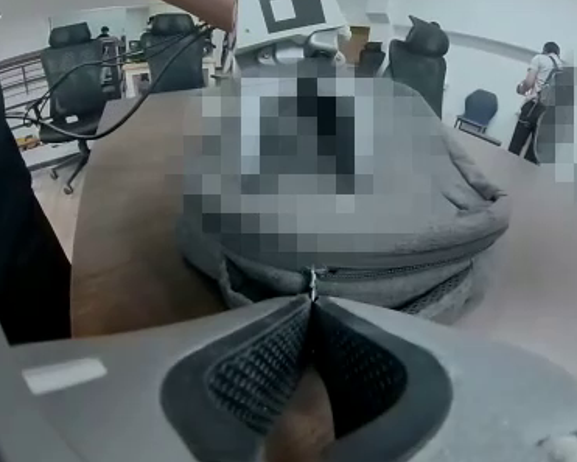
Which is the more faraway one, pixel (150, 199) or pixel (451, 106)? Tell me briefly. Checking pixel (150, 199) against pixel (451, 106), the farther from the camera turns out to be pixel (451, 106).
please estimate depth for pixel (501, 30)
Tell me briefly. Pixel (501, 30) is at a depth of 4.4 feet.
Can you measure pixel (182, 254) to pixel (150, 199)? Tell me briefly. Between pixel (182, 254) and pixel (150, 199), the distance is 0.3 feet.
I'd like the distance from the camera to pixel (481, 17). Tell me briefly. The distance between the lens and pixel (481, 17) is 4.7 feet.
